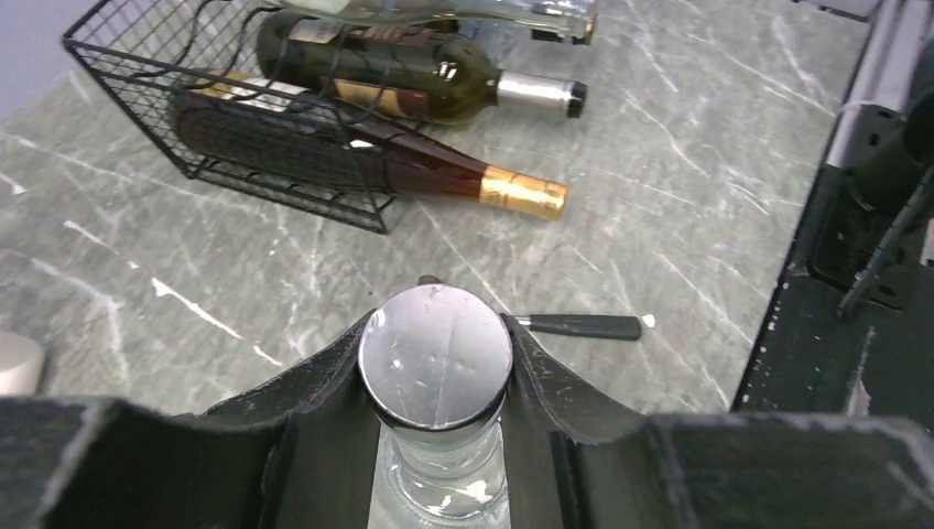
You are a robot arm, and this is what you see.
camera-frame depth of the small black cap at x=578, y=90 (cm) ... 37
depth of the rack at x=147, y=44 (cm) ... 52
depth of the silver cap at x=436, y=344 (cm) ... 10
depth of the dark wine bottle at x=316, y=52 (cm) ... 40
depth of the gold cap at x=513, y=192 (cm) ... 35
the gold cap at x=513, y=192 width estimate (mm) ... 27
